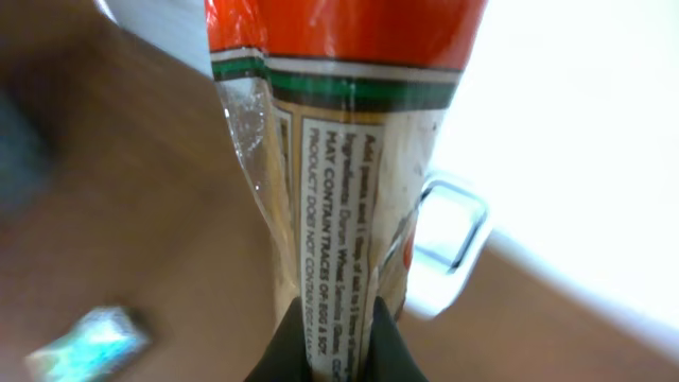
How far is the white plastic barcode scanner at pixel [447, 226] from where the picture was taken?
1) 61.4 cm
2) 38.2 cm
3) 98.6 cm
2)
I'm checking: point [435, 261] further than 20 cm from the camera?
1) No
2) Yes
2)
Point [580, 302] or point [190, 136], which one's closer?
1) point [580, 302]
2) point [190, 136]
1)
